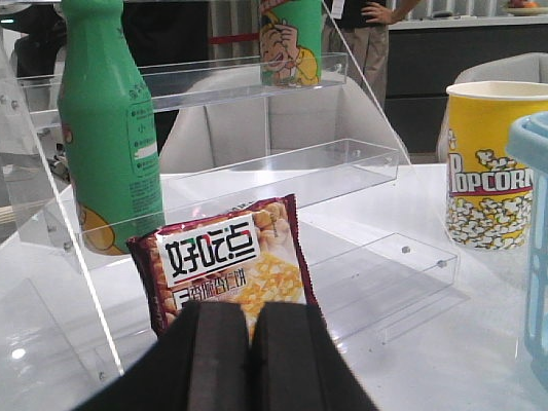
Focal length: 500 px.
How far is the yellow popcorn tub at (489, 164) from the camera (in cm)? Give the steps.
Physical span ~ 19.8 cm
Opposite edges: (494, 249), (508, 81)
Span in the image = sqrt((508 - 494)**2 + (249 - 81)**2) = 169 px
Distance from the camera = focal length * physical span / span in the image = 500 * 19.8 / 169 = 58.6 cm
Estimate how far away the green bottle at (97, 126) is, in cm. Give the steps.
Physical span ~ 6.3 cm
Opposite edges: (63, 130), (154, 121)
Span in the image = sqrt((154 - 63)**2 + (130 - 121)**2) = 91 px
Distance from the camera = focal length * physical span / span in the image = 500 * 6.3 / 91 = 34.6 cm
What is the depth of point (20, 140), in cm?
40.9
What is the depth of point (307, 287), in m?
0.423
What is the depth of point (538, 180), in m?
0.346
